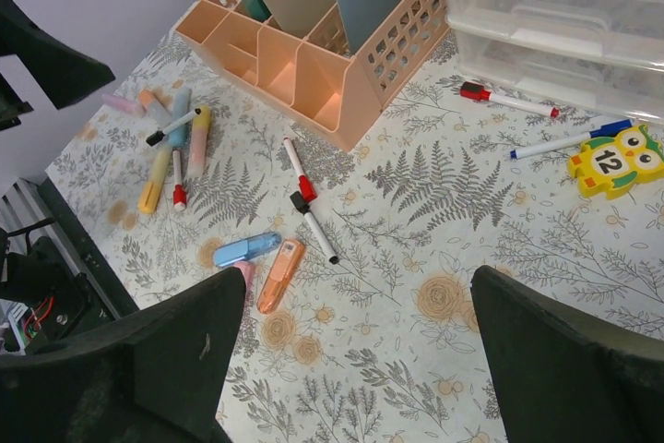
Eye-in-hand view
If a sheet were pulled sideways across the picture so it covered the red-capped marker seen at (471, 91) before the blue-capped marker seen at (610, 129), which side would it come from, right or left?
left
Suppose the robot picks up the blue-capped marker seen at (610, 129), then the red-capped marker seen at (471, 91). Which way does its hand move between the picks, right or left?
left
